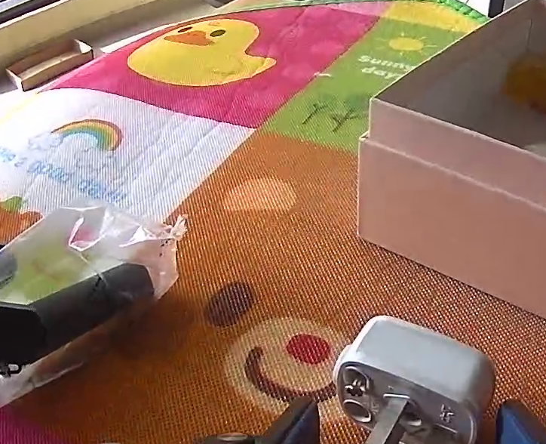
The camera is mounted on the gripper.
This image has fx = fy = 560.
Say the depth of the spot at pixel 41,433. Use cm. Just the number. 18.4
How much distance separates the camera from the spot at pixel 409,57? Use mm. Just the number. 394
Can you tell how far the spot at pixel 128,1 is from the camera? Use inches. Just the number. 80.5
